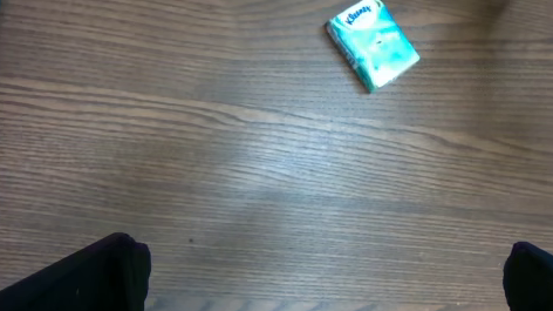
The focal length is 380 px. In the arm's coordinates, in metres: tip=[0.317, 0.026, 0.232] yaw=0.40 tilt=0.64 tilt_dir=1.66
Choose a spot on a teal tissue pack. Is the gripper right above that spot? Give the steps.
Teal tissue pack: at (377, 51)
Spot straight below the gripper: (260, 202)
Error right in the picture ≈ 0.096 m
Error up in the picture ≈ 0.133 m
Picture right, in the arm's axes = (cos(yaw), sin(yaw)) = (cos(0.40), sin(0.40)) = (0.921, 0.389)
Picture up, in the arm's axes = (-sin(yaw), cos(yaw)) = (-0.389, 0.921)
Move = error right × picture right + error up × picture up = 0.096 × (0.921, 0.389) + 0.133 × (-0.389, 0.921) = (0.037, 0.160) m
New position = tip + move = (0.317, 0.026) + (0.037, 0.160) = (0.354, 0.186) m
Length of the move = √(0.037² + 0.160²) = 0.164 m
Lined up (within 0.02 m)? 0.164 ≥ 0.02, so no
